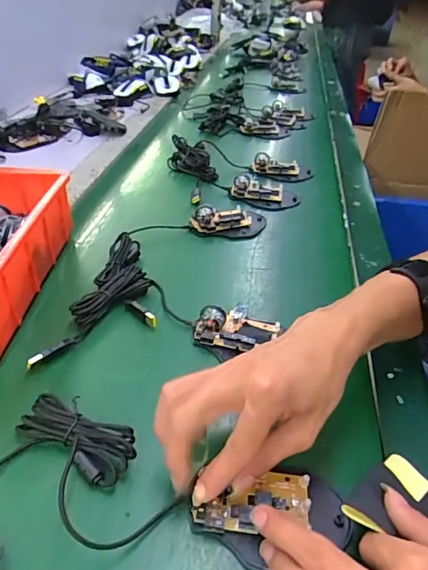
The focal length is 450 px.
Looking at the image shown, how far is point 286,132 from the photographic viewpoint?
947mm

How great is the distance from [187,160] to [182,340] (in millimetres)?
405

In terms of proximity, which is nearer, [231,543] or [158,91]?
[231,543]

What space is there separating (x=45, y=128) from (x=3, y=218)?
0.397 metres

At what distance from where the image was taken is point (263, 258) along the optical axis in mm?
570

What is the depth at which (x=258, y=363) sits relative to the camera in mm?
305

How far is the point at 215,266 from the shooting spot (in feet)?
1.813

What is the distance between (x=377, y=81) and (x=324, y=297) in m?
1.050

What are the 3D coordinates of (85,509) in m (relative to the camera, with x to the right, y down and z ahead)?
(-0.090, 0.157, 0.315)

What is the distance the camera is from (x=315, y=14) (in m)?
2.406

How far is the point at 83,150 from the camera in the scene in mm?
877

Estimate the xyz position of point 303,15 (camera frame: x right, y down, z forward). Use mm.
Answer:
(456, -1370, 2284)

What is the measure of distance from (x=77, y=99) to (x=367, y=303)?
905mm

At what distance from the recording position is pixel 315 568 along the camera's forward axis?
0.798ft

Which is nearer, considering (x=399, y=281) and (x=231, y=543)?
(x=231, y=543)

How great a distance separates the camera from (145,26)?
1.612m

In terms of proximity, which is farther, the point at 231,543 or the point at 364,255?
the point at 364,255

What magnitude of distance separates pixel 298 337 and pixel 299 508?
11.7 cm

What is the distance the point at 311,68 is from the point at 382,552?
1453mm

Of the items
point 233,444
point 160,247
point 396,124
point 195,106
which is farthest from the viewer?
point 195,106

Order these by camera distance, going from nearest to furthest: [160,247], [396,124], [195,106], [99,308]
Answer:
[99,308], [160,247], [396,124], [195,106]

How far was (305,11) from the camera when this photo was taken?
7.535ft

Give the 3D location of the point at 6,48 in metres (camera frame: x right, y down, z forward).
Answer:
(-0.617, -0.702, 1.335)
